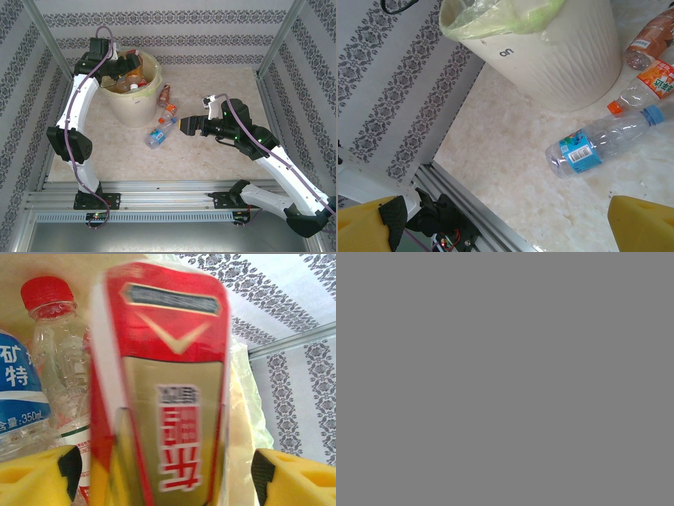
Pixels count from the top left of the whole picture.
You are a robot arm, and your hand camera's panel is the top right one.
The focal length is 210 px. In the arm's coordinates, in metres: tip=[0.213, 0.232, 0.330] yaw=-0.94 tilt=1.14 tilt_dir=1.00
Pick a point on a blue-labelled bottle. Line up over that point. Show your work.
Blue-labelled bottle: at (595, 149)
Spot straight below the gripper: (638, 240)
Gap right in the image ≈ -0.014 m
Gap up in the image ≈ 0.130 m
Image right, in the arm's axes = (cos(yaw), sin(yaw)) = (cos(-0.94), sin(-0.94)) = (0.590, -0.808)
Image up, in the arm's axes = (-sin(yaw), cos(yaw)) = (0.808, 0.590)
Move = gap right × image right + gap up × image up = -0.014 × (0.590, -0.808) + 0.130 × (0.808, 0.590) = (0.097, 0.088) m
New position = tip + move = (0.213, 0.232) + (0.097, 0.088) = (0.310, 0.320) m
Length of the move = √(0.097² + 0.088²) = 0.131 m
Already lined up (within 0.02 m)? 0.131 ≥ 0.02, so no
